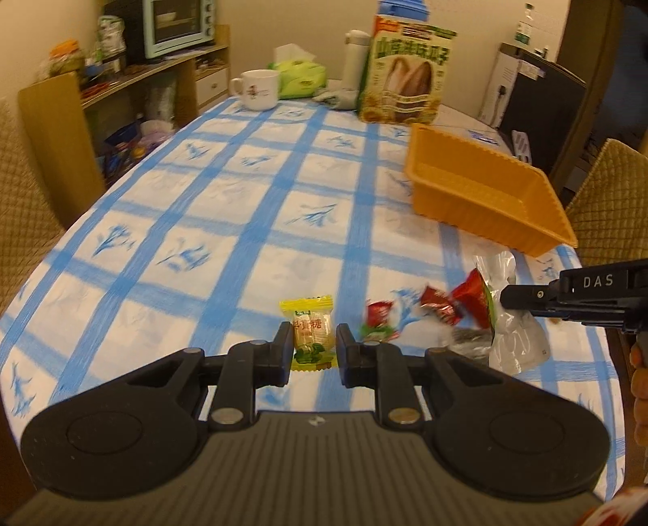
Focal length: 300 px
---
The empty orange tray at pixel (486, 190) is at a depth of 0.47 m.
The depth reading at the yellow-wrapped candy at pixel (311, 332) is 0.14 m.
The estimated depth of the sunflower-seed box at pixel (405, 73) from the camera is 0.53 m.
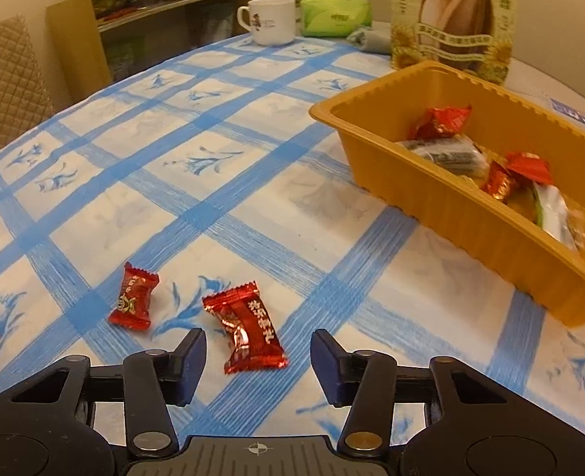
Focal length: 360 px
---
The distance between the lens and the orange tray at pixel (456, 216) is 0.22 m.
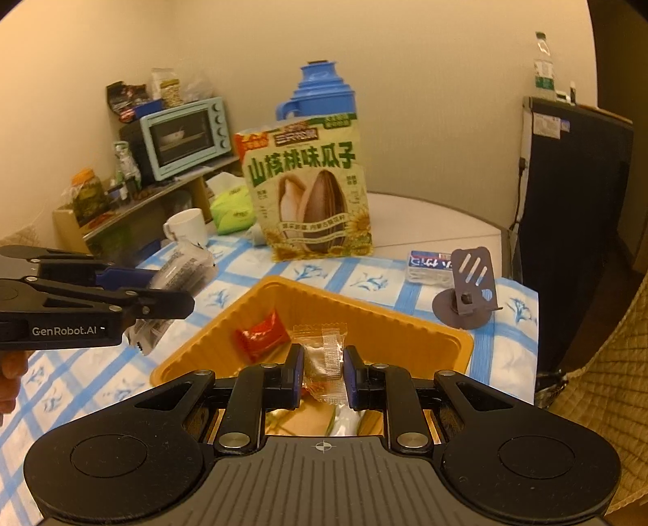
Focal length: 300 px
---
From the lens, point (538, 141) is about 0.55 m away.
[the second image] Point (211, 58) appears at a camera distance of 0.55 m.
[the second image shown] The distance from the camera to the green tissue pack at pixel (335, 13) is 0.59 m.
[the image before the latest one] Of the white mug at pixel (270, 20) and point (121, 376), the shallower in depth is point (121, 376).
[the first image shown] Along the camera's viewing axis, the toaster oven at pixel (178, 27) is 0.89 m out.
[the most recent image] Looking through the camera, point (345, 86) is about 0.51 m away.
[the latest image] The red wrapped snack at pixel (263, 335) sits 0.35 m from the camera.
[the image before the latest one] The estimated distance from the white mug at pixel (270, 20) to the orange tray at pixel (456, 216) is 0.50 m.
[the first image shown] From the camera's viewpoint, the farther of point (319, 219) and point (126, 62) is point (126, 62).
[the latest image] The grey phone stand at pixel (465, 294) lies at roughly 0.35 m from the camera.
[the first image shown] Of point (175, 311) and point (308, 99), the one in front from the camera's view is point (175, 311).
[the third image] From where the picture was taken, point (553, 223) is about 0.61 m away.
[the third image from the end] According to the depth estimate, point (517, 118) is 0.81 m from the camera.
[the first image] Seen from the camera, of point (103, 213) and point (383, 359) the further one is point (103, 213).
